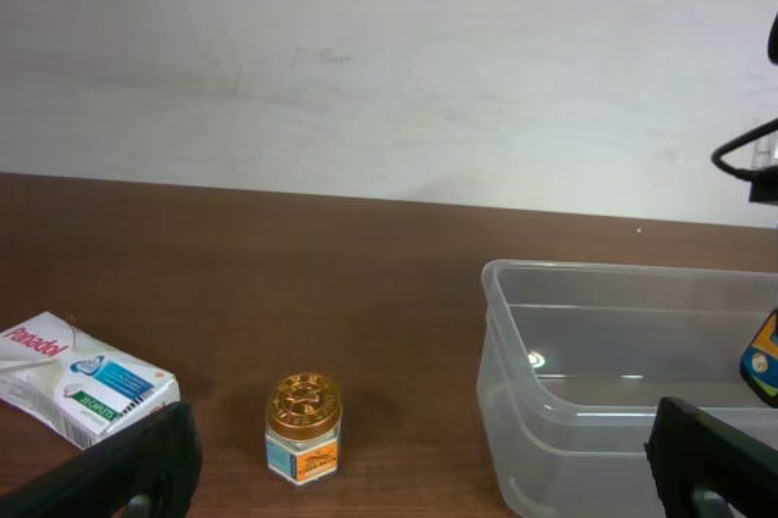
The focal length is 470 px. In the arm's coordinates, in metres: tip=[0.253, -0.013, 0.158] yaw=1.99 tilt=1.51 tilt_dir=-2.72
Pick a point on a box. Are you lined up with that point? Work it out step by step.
Box: at (87, 389)
Going straight down, the gripper lands: below the image
Error right in the image ≈ -0.175 m
Error up in the image ≈ 0.119 m
Image right, in the arm's axes = (cos(yaw), sin(yaw)) = (cos(1.99), sin(1.99)) = (-0.407, 0.913)
Image up, in the arm's axes = (-sin(yaw), cos(yaw)) = (-0.913, -0.407)
Move = error right × image right + error up × image up = -0.175 × (-0.407, 0.913) + 0.119 × (-0.913, -0.407) = (-0.037, -0.208) m
Target = tip + move = (0.253, -0.013) + (-0.037, -0.208) = (0.216, -0.221) m
Distance to move = √((-0.037)² + (-0.208)²) = 0.211 m
Lined up (within 0.02 m)? 0.211 ≥ 0.02, so no
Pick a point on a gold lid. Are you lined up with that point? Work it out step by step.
Gold lid: at (304, 405)
Going straight down, the gripper lands: below the image
Error right in the image ≈ -0.051 m
Error up in the image ≈ 0.108 m
Image right, in the arm's axes = (cos(yaw), sin(yaw)) = (cos(1.99), sin(1.99)) = (-0.407, 0.913)
Image up, in the arm's axes = (-sin(yaw), cos(yaw)) = (-0.913, -0.407)
Move = error right × image right + error up × image up = -0.051 × (-0.407, 0.913) + 0.108 × (-0.913, -0.407) = (-0.078, -0.091) m
Target = tip + move = (0.253, -0.013) + (-0.078, -0.091) = (0.175, -0.104) m
Distance to move = √((-0.078)² + (-0.091)²) = 0.120 m
Lined up (within 0.02 m)? 0.120 ≥ 0.02, so no
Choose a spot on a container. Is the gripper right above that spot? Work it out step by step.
Container: at (631, 333)
Going straight down, the gripper lands: below the image
Error right in the image ≈ 0.166 m
Error up in the image ≈ 0.211 m
Image right, in the arm's axes = (cos(yaw), sin(yaw)) = (cos(1.99), sin(1.99)) = (-0.407, 0.913)
Image up, in the arm's axes = (-sin(yaw), cos(yaw)) = (-0.913, -0.407)
Move = error right × image right + error up × image up = 0.166 × (-0.407, 0.913) + 0.211 × (-0.913, -0.407) = (-0.260, 0.066) m
Target = tip + move = (0.253, -0.013) + (-0.260, 0.066) = (-0.007, 0.053) m
Distance to move = √((-0.260)² + 0.066²) = 0.268 m
Lined up (within 0.02 m)? 0.268 ≥ 0.02, so no
